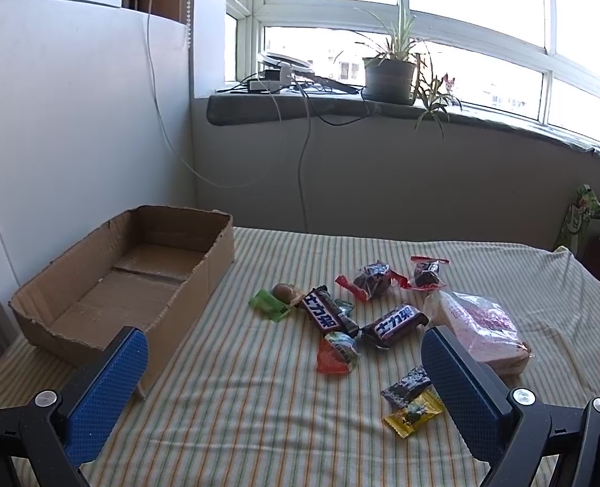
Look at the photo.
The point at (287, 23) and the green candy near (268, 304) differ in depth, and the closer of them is the green candy near (268, 304).
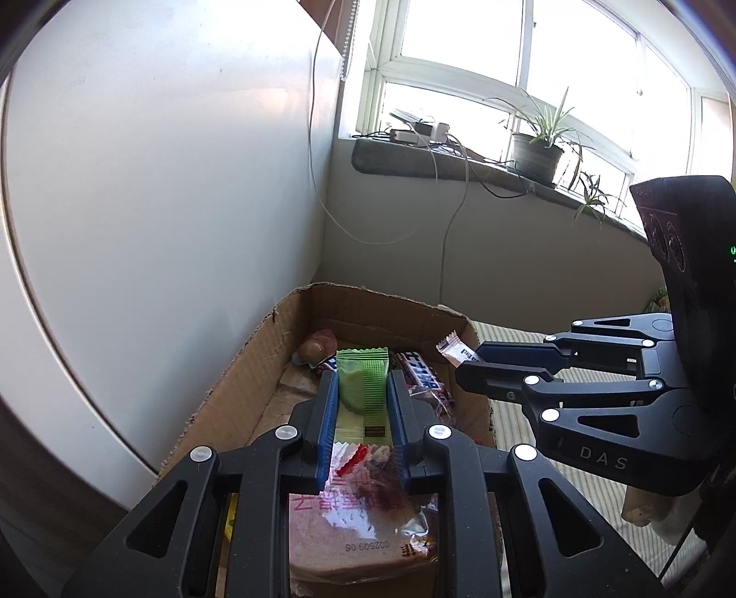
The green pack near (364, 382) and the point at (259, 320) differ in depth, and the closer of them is the green pack near (364, 382).
